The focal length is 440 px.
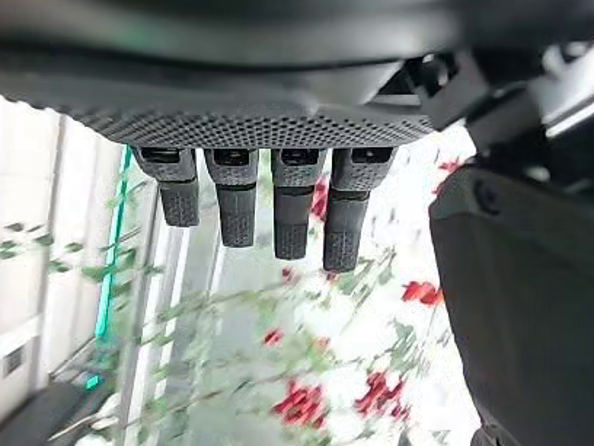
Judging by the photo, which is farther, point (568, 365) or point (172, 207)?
point (172, 207)

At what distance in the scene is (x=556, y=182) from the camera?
0.256 ft

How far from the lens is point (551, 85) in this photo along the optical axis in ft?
0.27

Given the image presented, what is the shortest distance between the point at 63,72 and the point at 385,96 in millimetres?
50

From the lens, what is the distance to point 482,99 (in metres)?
0.08

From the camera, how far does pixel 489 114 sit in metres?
0.09

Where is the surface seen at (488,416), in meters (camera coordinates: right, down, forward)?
(0.047, 0.047, 0.108)

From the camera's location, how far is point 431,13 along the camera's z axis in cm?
6.7

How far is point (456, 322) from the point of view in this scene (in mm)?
106

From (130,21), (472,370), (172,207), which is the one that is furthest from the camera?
(172,207)

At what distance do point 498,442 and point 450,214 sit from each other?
0.198 ft

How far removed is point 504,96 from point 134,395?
743 mm

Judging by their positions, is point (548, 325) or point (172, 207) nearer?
point (548, 325)

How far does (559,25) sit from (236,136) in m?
0.05

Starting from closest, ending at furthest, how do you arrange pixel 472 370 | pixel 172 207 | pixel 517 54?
pixel 517 54 < pixel 472 370 < pixel 172 207

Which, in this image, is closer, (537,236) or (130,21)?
(130,21)

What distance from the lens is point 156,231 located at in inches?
26.50

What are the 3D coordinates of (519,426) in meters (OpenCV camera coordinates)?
(0.050, 0.046, 0.099)

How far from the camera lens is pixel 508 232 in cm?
8.5

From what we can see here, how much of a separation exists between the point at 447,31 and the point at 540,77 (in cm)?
2.2

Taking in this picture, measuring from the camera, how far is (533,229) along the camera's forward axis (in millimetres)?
80

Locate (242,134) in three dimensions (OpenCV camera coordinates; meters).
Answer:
(-0.011, -0.017, 0.091)

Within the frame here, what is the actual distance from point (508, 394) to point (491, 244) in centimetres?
3.6
